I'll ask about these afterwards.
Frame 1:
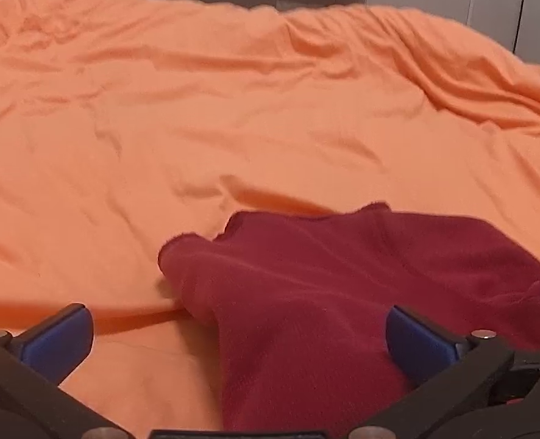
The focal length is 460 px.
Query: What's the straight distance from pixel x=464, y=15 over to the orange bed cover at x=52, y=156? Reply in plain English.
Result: About 180.5 cm.
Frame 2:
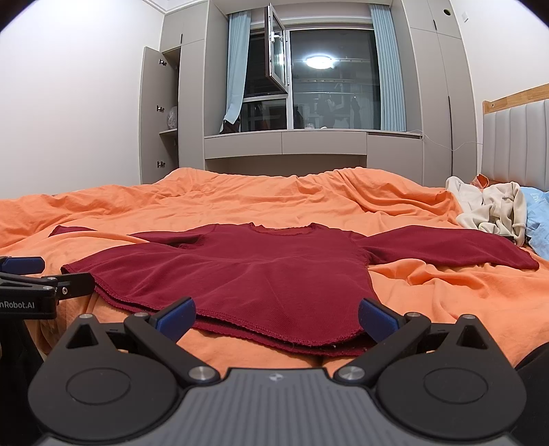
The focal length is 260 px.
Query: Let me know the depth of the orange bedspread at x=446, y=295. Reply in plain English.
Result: The depth is 24.3 cm.
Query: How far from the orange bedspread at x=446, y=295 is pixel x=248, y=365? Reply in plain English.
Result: Approximately 23.5 cm.
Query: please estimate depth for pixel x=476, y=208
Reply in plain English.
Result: 60.8 cm from the camera.
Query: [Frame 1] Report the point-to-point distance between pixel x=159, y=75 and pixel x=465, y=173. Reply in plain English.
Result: 51.6 cm
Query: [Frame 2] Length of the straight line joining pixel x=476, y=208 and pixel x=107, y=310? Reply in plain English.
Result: Roughly 89.9 cm.
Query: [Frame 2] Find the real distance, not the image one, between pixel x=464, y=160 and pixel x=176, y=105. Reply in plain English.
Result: It comes to 273.0 cm.
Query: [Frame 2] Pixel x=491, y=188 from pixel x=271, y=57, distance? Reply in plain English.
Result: It's about 204.5 cm.
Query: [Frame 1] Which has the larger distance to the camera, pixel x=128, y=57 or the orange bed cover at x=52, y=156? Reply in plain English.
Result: Pixel x=128, y=57 is the more distant one.
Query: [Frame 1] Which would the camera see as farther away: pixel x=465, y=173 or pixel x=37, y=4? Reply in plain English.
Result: I think pixel x=37, y=4.
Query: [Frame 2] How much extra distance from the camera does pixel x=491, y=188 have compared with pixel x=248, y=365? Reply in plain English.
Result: Pixel x=491, y=188 is 54.0 cm farther back.
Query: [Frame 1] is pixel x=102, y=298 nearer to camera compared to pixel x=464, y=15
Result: Yes.
